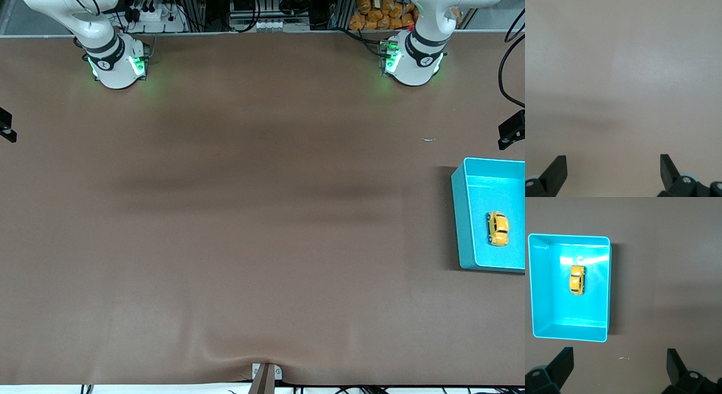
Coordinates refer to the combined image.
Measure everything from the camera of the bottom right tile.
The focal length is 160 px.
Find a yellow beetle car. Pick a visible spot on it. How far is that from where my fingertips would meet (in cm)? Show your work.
Where the fingertips would meet: pixel (620, 357), depth ≈ 16.4 cm
Yellow beetle car: pixel (577, 280), depth ≈ 53.5 cm
Forward = object depth - fingertip depth = 53.5 - 16.4 = 37.1 cm
Right of the fingertips ≈ -16.7 cm
Down from the fingertips ≈ -11.9 cm
Distance = √(forward² + right² + down²) = √(37.1² + (-16.7)² + (-11.9)²) = 42.4 cm
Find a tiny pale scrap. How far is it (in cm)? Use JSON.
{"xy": [624, 358], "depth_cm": 62.2}
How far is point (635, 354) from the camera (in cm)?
61.8
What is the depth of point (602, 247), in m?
0.554
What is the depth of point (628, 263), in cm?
56.0
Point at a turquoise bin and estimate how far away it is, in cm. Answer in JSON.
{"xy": [539, 285], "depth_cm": 51.4}
